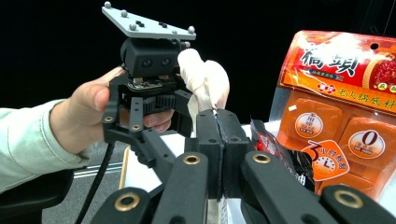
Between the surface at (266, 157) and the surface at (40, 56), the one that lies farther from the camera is the surface at (40, 56).
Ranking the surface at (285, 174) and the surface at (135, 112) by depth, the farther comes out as the surface at (135, 112).
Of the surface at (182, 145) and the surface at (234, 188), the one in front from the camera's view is the surface at (234, 188).
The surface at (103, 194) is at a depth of 117.7 cm.
